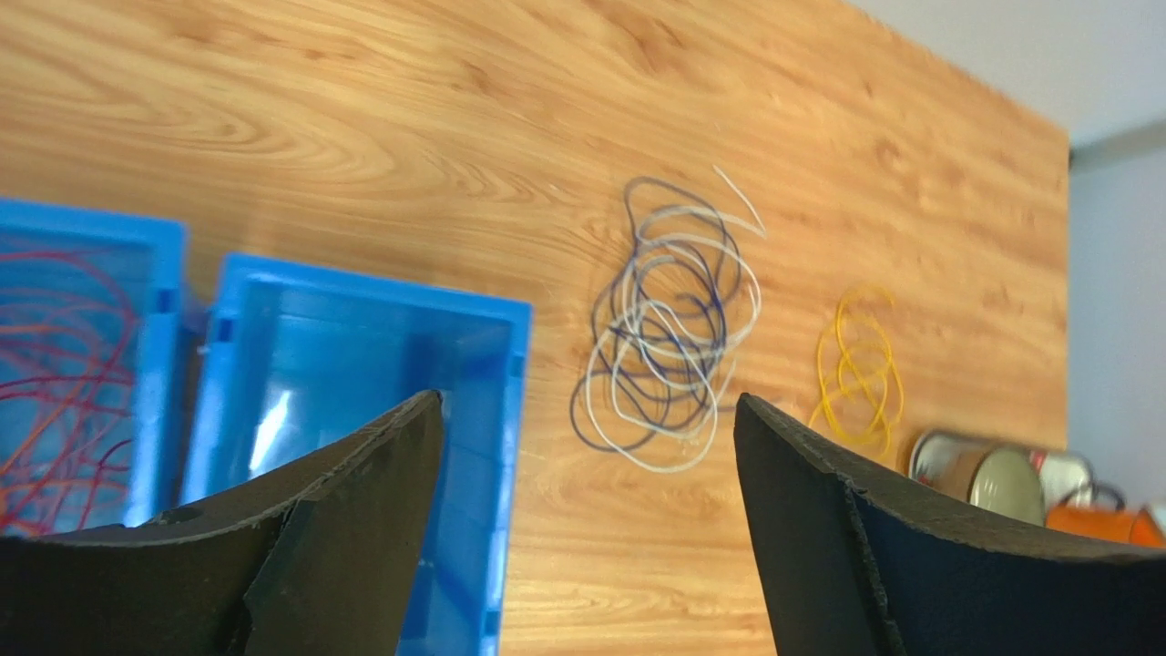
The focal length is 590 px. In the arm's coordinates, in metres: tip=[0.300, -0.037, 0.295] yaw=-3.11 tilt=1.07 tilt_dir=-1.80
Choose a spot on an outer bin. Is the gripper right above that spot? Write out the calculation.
Outer bin: pixel (330, 340)
Spot straight below the gripper: (412, 411)
Offset right in the image ≈ -0.056 m
Offset up in the image ≈ 0.046 m
Image right, in the arm's axes = (cos(yaw), sin(yaw)) = (cos(-3.11), sin(-3.11)) = (-1.000, -0.032)
Image up, in the arm's axes = (-sin(yaw), cos(yaw)) = (0.032, -1.000)
Move = offset right · image right + offset up · image up = -0.056 · (-1.000, -0.032) + 0.046 · (0.032, -1.000) = (0.057, -0.044) m
Target = tip + move = (0.300, -0.037) + (0.057, -0.044) = (0.357, -0.081) m
Length of the move = √(0.057² + (-0.044)²) = 0.072 m
Lined up (within 0.02 m)? 0.072 ≥ 0.02, so no
